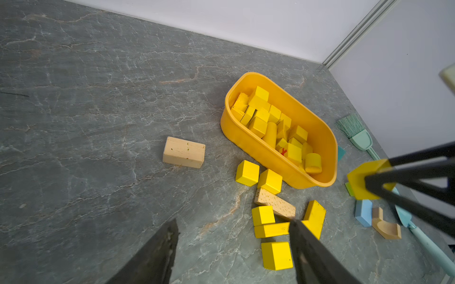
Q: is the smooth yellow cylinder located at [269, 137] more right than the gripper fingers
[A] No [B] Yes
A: B
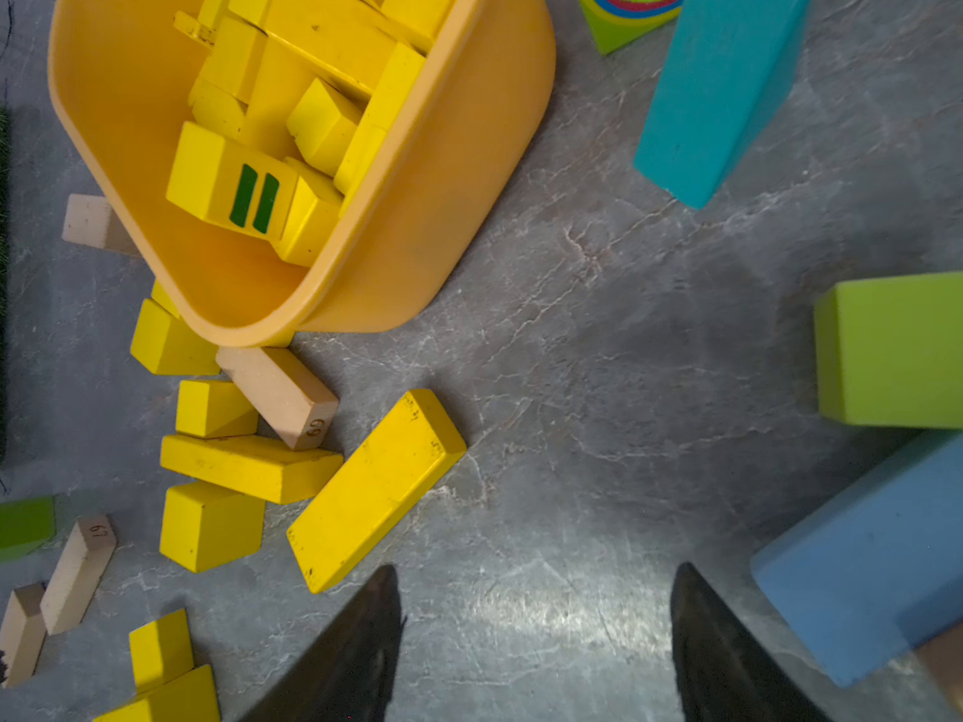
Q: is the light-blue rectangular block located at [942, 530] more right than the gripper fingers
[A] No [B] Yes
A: B
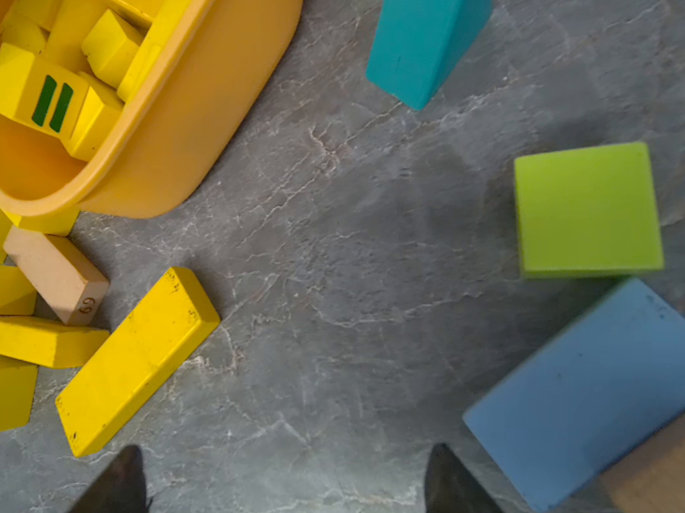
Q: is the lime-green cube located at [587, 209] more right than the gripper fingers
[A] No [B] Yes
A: B
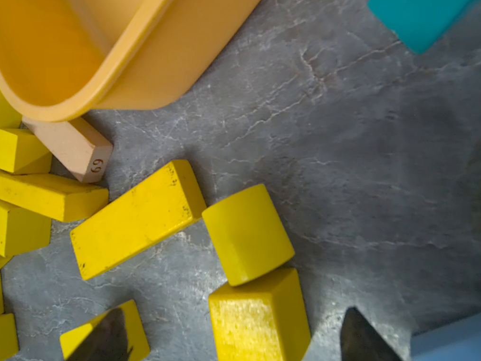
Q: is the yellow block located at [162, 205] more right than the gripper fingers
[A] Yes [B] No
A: B
